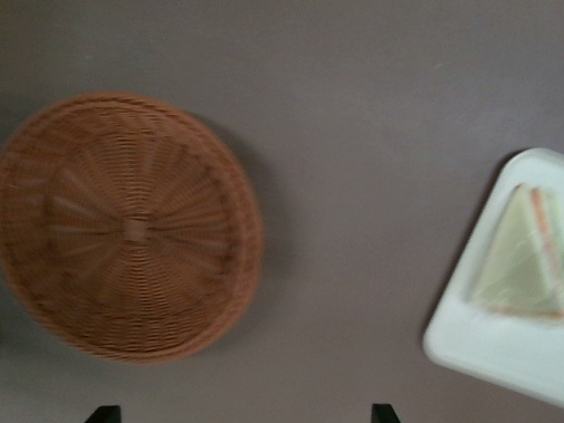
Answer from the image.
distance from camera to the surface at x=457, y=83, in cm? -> 44.9 centimeters
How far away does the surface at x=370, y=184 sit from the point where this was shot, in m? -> 0.478 meters
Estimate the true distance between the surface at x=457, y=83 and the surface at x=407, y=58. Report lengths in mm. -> 59 millimeters
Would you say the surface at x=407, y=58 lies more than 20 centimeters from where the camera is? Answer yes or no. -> Yes
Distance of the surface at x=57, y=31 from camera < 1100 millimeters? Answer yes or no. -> Yes
